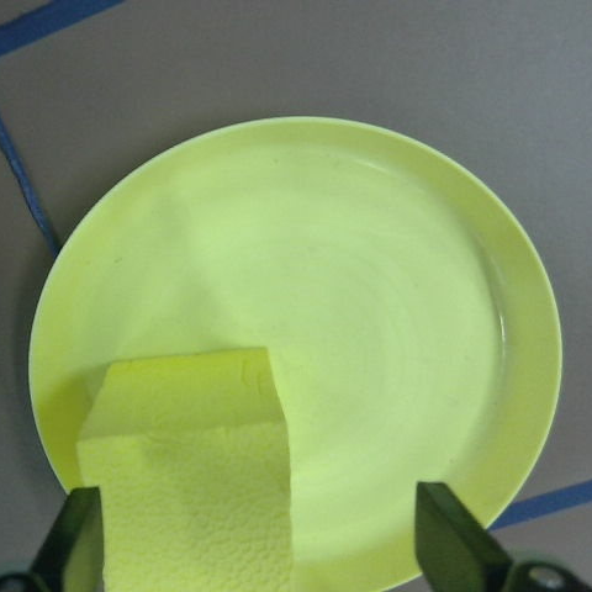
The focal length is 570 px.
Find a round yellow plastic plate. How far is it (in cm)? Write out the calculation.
Pixel: (408, 320)
Edges: (70, 239), (541, 447)
Size in pixels = √((541 - 70)² + (447 - 239)²) = 515 px
Actual size ≈ 20.4 cm
Depth = focal length × actual size / size in pixels = 570 × 20.4 / 515 = 22.6 cm
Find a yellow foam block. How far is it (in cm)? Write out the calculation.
Pixel: (193, 493)
Edges: (81, 476), (288, 469)
Size in pixels = √((288 - 81)² + (476 - 469)²) = 207 px
Actual size ≈ 6.5 cm
Depth = focal length × actual size / size in pixels = 570 × 6.5 / 207 = 17.9 cm
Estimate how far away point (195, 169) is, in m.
0.209
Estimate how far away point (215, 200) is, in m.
0.214
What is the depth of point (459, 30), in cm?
20.1
